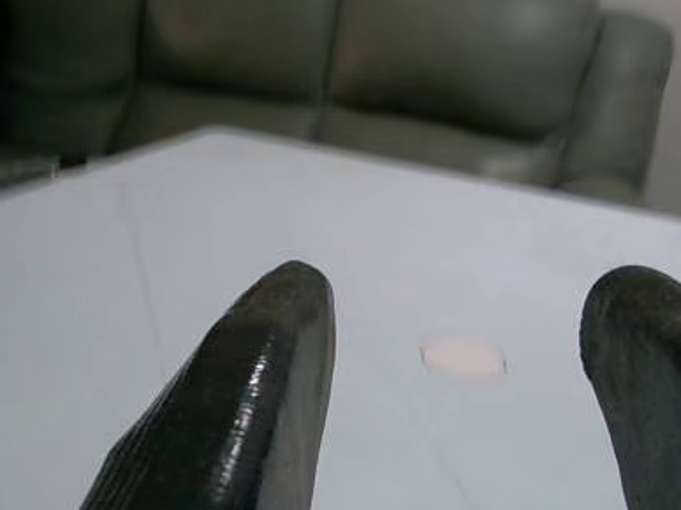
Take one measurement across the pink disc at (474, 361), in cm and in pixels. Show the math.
Actual size: about 4.9 cm
Opposite edges: (418, 354), (506, 365)
Apparent size = sqrt((506 - 418)^2 + (365 - 354)^2) = 89 px
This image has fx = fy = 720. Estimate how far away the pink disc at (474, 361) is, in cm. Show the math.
Depth = focal length * actual size / apparent size = 720 * 4.9 / 89 = 39.6 cm
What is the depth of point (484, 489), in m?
0.30
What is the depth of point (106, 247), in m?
0.48
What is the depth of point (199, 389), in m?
0.07
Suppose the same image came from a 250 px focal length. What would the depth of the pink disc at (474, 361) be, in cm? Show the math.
Depth = focal length * actual size / apparent size = 250 * 4.9 / 89 = 13.8 cm
